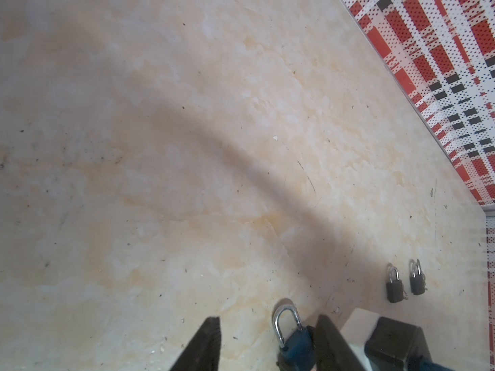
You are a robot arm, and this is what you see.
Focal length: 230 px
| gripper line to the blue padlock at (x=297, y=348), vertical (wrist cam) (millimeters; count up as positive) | -148 |
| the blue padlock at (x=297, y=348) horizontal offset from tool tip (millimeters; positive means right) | +33 |
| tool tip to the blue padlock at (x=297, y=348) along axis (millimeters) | 87 |
